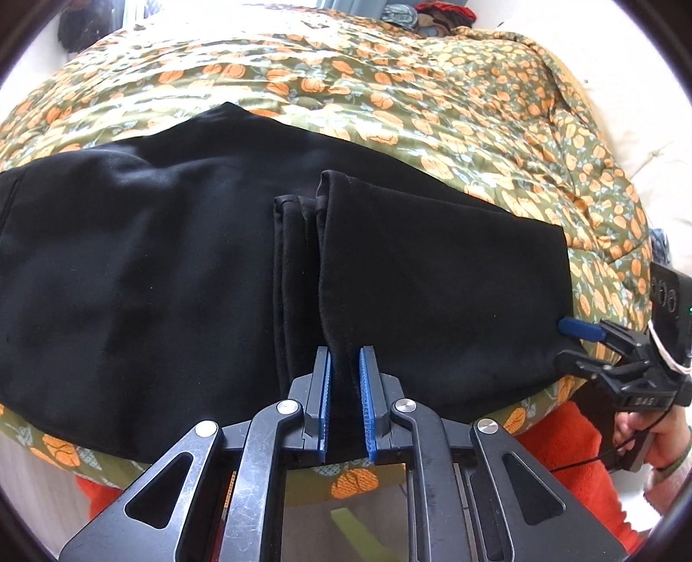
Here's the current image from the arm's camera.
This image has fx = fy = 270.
- Locate a pumpkin-print quilt with one point. If something is missing from the image, reply "null".
- (389,95)
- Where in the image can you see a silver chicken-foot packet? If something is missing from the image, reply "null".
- null
